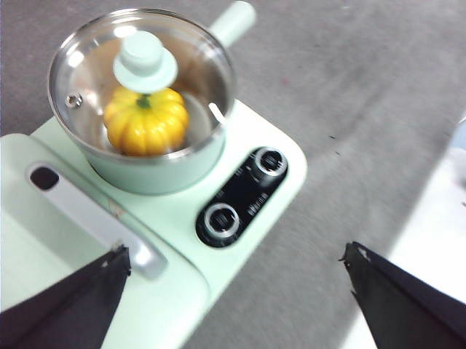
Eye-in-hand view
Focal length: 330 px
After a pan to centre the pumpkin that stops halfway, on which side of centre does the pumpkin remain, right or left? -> Left.
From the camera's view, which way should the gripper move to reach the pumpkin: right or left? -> Left.
